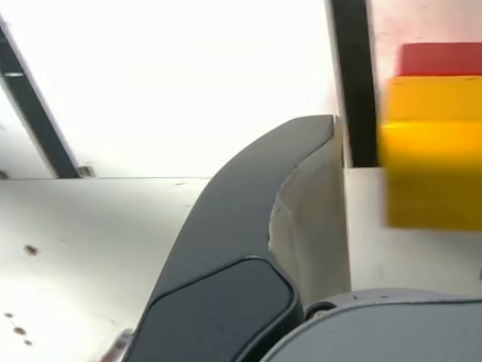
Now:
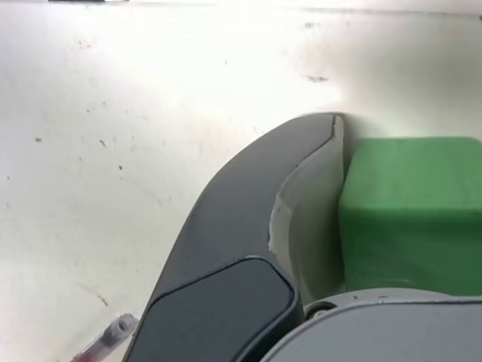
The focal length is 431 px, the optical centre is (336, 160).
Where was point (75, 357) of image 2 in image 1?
[102, 356]
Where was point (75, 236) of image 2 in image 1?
[89, 287]
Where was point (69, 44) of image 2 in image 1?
[68, 196]
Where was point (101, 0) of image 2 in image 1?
[81, 177]
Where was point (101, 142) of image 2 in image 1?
[94, 239]
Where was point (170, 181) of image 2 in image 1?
[133, 256]
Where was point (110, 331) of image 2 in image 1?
[119, 339]
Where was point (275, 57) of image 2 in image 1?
[168, 197]
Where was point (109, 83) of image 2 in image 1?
[91, 212]
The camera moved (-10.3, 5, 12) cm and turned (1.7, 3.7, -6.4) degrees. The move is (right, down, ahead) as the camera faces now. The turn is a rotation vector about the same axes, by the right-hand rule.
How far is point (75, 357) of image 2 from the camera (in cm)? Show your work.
Same point in image 1: (102, 356)
Lens distortion: small
Corrected for the turn = (102, 356) rotated by (-1.7, -3.7, 6.4) degrees = (38, 349)
Shift in x = 38 - 75 = -37 px
Pixels from centre = 38 - 336 = -298 px
Depth = (focal length × move right - pixels from centre × move ahead) / shift = (431 × (-10.3) - (-298) × 12) / (-37) = (-4439.3 - (-3576)) / (-37) = -863.3 / (-37) = 23.3 cm
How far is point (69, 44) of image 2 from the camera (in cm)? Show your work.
Same point in image 1: (68, 196)
Lens distortion: small
Corrected for the turn = (68, 196) rotated by (-1.7, -3.7, 6.4) degrees = (24, 178)
Shift in y = 178 - 44 = 134 px
Pixels from centre = 178 - 160 = 18 px
Depth = (focal length × move down - pixels from centre × move ahead) / shift = (431 × 5 - 18 × 12) / 134 = (2155 - 216) / 134 = 1939 / 134 = 14.5 cm
